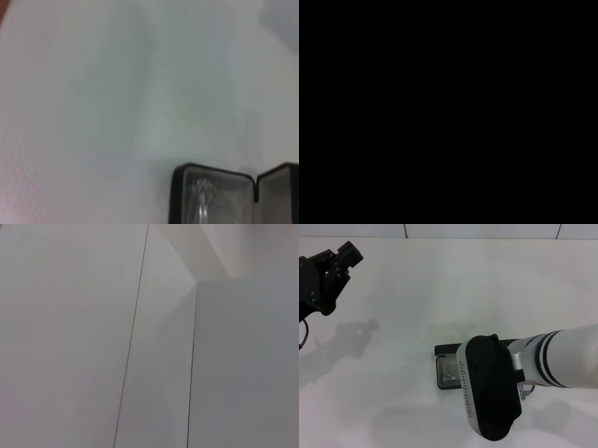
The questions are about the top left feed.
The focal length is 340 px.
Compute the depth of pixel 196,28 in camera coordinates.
About 28.7 cm.
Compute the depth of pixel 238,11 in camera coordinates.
About 31.1 cm.
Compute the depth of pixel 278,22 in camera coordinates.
About 33.1 cm.
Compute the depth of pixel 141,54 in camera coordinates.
About 26.6 cm.
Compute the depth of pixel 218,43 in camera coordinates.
About 29.1 cm.
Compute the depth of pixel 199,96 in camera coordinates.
About 27.3 cm.
